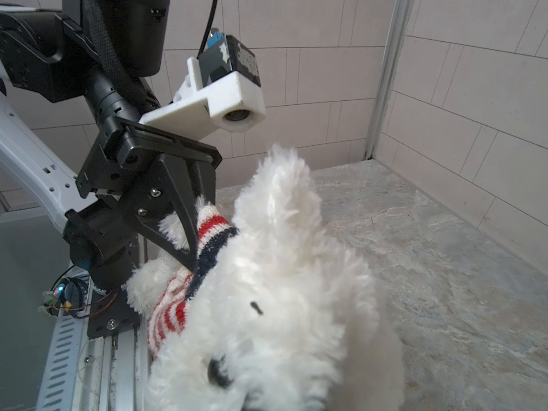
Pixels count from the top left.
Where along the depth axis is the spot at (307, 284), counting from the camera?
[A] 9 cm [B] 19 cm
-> [A]
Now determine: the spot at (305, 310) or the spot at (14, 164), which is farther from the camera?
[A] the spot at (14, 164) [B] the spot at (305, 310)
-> [A]
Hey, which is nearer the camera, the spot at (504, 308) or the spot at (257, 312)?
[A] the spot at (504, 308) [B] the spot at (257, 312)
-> [B]
